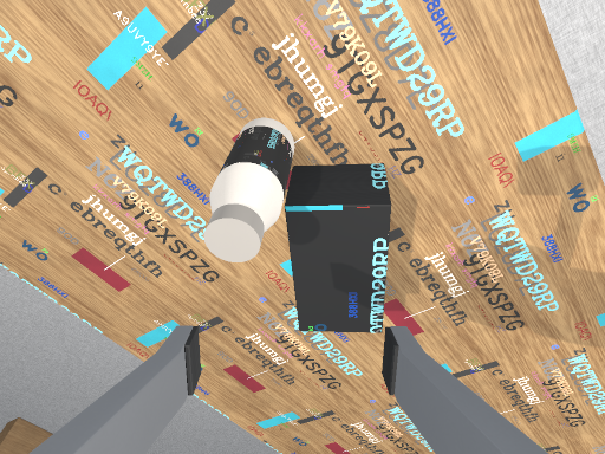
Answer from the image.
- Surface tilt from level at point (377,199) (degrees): 89 deg
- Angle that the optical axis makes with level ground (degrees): 53 deg
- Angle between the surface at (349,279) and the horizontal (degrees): 0 deg
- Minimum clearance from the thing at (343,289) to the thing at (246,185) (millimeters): 4 mm
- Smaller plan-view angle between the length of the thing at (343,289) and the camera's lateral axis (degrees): 86 deg
